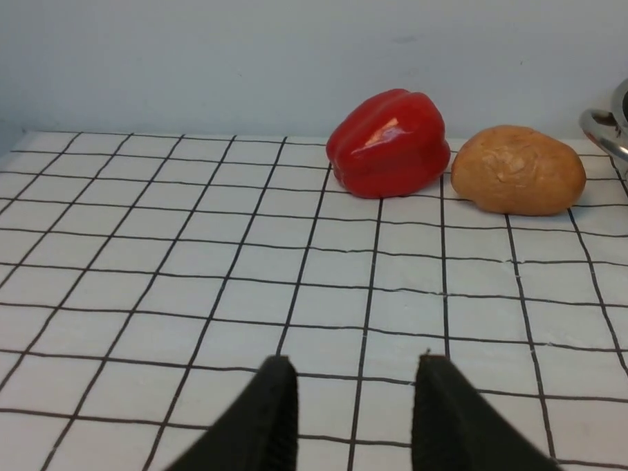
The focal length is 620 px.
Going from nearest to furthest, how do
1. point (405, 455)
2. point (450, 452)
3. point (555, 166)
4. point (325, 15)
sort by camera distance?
point (450, 452), point (405, 455), point (555, 166), point (325, 15)

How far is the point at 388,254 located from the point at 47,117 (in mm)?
350

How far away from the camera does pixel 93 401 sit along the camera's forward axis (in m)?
0.326

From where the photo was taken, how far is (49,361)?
350 millimetres

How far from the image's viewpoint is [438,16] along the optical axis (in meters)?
0.504

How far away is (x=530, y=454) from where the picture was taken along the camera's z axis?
80 millimetres

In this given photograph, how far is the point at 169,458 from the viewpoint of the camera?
29.7 centimetres

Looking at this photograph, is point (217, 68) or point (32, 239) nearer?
point (32, 239)

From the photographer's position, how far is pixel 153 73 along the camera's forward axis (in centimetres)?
54.8

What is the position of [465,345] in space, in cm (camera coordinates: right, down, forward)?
(8.7, 6.3, 35.2)

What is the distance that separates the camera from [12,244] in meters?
0.440

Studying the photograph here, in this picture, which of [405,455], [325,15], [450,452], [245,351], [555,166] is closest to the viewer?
[450,452]

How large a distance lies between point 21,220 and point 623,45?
1.618 ft

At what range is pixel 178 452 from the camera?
0.299 m

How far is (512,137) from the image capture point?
0.439 m

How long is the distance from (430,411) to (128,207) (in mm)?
413

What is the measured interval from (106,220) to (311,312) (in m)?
0.180

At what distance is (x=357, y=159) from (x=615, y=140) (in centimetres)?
17.7

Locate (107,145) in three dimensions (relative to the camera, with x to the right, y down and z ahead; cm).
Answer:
(-18.0, -7.9, 55.9)

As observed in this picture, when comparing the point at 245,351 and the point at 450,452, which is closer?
the point at 450,452

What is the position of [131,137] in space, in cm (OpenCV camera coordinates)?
(-16.4, -8.8, 57.2)

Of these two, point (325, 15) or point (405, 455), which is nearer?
point (405, 455)

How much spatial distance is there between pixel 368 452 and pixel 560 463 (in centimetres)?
9.0
